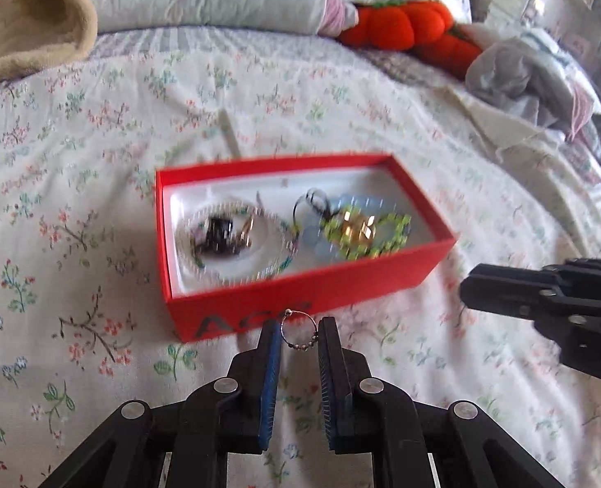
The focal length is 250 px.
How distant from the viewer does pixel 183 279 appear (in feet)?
0.49

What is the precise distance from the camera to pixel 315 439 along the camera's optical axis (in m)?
0.14

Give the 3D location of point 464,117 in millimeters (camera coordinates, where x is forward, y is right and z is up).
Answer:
(461, 302, 233)

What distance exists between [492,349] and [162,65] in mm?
496

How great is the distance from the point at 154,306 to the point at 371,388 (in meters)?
0.15

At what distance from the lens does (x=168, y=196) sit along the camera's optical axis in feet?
0.58

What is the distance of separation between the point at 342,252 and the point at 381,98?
37.4 centimetres

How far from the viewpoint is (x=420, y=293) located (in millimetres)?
219

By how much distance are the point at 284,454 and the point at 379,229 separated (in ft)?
0.49

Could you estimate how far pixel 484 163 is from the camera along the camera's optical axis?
0.40 m

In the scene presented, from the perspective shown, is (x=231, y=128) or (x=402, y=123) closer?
(x=231, y=128)

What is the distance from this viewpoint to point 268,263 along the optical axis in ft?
0.55

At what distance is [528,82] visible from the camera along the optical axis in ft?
1.57

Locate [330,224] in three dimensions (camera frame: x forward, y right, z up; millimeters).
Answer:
(171, 17, 11)

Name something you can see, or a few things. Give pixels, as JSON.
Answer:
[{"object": "thin beaded ring", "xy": [298, 330]}]

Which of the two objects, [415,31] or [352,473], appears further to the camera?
[415,31]

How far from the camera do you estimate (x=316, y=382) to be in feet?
0.54

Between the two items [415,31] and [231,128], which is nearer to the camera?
[231,128]
